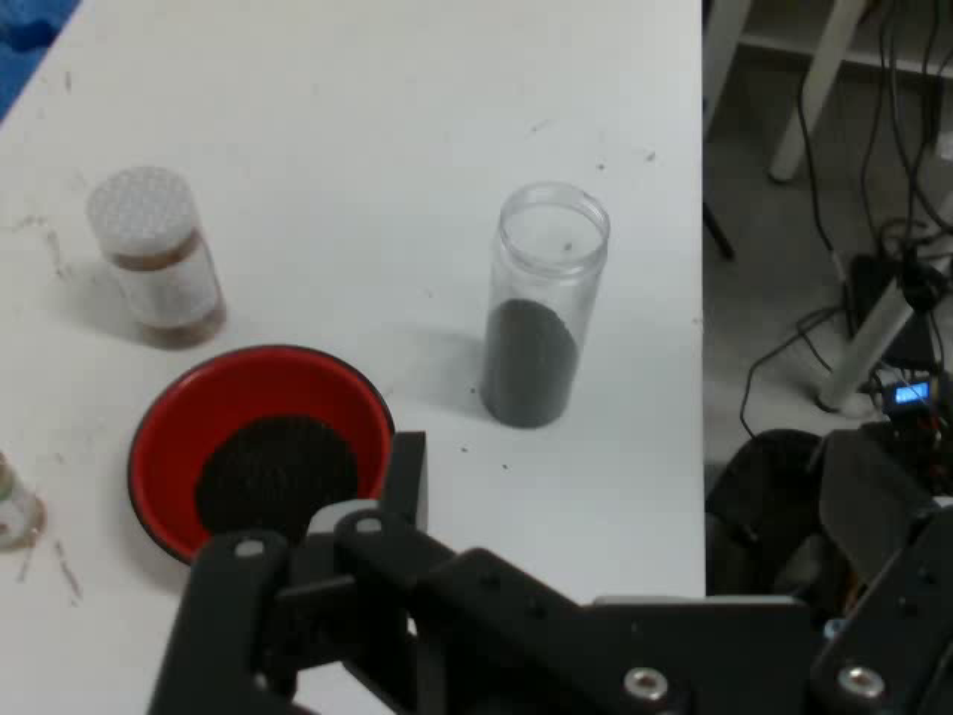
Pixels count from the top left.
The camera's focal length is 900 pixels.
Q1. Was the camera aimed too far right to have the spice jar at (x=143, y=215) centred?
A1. Yes

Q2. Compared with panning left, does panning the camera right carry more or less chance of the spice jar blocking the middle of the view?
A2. Less

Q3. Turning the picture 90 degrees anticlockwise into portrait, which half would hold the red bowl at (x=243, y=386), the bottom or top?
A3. Bottom

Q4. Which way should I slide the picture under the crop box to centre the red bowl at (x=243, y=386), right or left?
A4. Right

